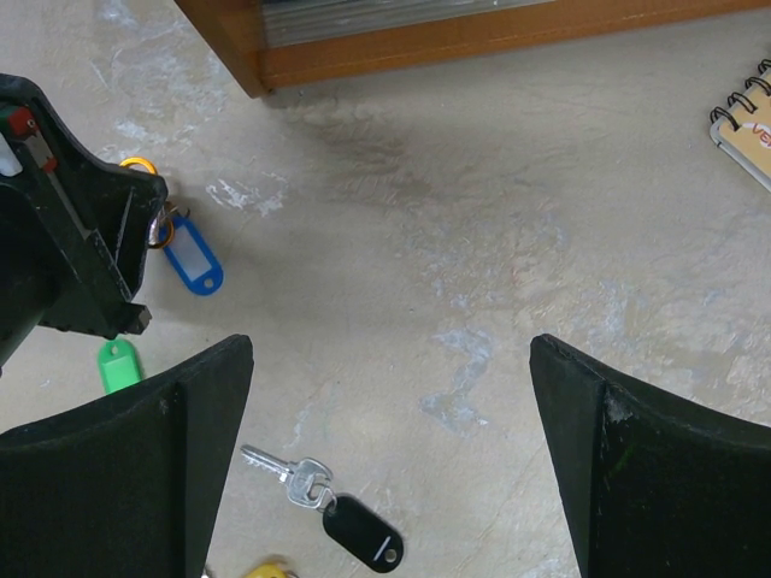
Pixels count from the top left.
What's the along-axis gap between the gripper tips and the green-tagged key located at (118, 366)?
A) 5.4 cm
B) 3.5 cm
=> A
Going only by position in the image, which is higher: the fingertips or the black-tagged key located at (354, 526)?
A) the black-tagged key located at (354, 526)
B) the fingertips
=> B
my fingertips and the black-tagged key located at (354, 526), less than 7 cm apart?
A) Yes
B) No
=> B
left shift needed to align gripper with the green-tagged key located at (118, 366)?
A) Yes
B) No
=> A
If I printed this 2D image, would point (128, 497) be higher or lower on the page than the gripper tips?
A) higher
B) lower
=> B
